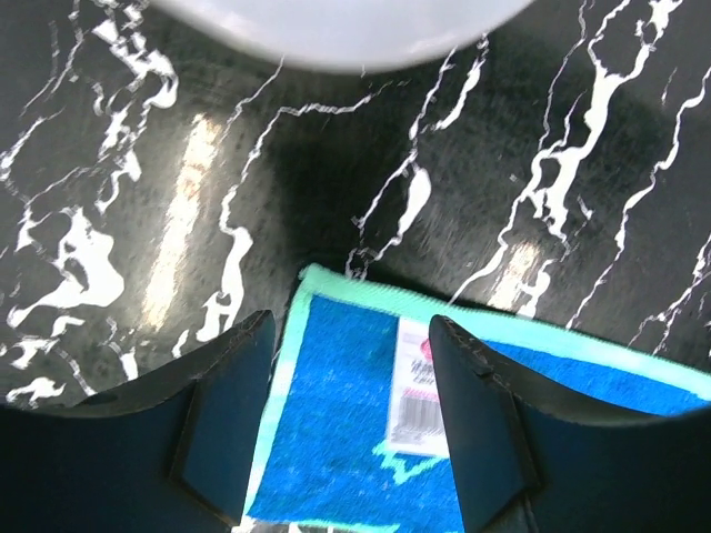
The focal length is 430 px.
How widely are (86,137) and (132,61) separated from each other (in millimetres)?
31

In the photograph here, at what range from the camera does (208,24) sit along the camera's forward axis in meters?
0.142

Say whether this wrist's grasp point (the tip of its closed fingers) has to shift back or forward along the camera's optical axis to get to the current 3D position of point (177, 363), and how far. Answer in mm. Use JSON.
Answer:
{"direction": "back", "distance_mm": 53}

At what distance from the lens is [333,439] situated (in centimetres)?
20.4

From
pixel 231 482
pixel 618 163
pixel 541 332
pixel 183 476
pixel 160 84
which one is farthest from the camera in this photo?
pixel 541 332

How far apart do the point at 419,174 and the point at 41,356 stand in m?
0.173

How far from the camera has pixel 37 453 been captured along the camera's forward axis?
0.148ft

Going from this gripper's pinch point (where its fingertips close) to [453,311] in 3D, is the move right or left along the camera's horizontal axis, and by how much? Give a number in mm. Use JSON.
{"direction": "right", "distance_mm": 44}

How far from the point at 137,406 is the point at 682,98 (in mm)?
207

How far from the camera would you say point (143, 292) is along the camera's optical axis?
0.173m

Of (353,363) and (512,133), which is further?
(353,363)

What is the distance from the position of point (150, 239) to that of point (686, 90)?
213 mm

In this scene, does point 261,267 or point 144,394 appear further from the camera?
point 261,267

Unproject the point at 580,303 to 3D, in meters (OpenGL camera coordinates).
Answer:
(0.101, -0.015, -0.194)

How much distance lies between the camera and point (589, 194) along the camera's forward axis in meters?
0.176

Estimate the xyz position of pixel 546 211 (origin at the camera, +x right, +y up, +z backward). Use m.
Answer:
(0.077, 0.024, -0.177)

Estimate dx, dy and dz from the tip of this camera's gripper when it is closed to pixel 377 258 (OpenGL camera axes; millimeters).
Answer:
(10, 24, -28)

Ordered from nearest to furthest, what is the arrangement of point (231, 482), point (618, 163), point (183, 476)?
point (183, 476)
point (231, 482)
point (618, 163)

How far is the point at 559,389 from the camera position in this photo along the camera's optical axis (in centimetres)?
8.6

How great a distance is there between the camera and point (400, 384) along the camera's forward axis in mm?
196

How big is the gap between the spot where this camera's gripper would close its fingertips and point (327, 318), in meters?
0.035

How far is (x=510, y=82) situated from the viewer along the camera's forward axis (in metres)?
0.157

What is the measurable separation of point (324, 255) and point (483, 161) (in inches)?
2.84

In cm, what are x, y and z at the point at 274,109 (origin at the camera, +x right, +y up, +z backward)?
(-2.9, 5.7, -15.3)

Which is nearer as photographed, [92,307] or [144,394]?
[144,394]

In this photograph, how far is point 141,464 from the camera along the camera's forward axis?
0.060m

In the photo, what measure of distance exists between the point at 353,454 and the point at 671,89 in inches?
8.06
